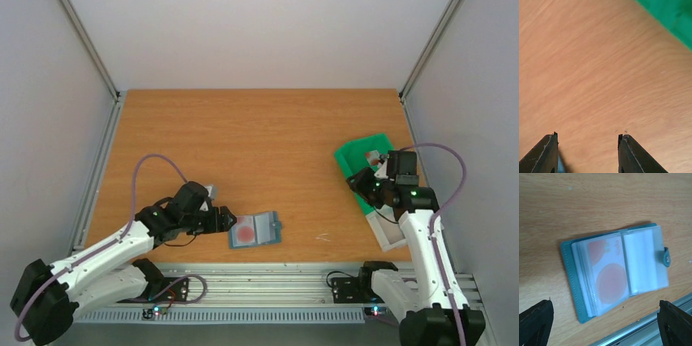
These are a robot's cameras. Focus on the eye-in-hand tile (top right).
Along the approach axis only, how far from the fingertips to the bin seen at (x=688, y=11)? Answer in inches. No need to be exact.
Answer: Looks like 4 inches.
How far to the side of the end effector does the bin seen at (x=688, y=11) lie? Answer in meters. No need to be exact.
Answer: 0.09 meters right, roughly.
